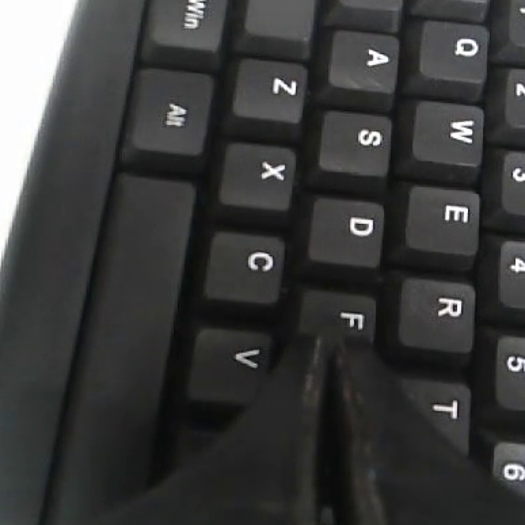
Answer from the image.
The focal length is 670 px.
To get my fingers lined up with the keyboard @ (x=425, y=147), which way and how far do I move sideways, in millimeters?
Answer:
right 21
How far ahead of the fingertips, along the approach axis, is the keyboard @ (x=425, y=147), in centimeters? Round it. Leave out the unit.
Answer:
4
